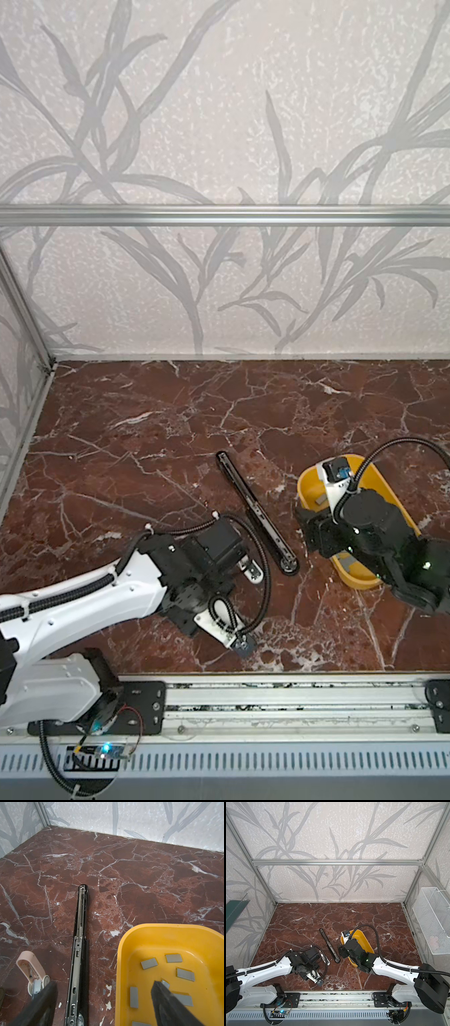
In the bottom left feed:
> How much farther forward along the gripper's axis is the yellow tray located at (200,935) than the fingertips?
About 102 millimeters.
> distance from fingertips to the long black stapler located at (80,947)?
About 149 millimeters.
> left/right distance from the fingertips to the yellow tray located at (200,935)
Right 157 millimeters.
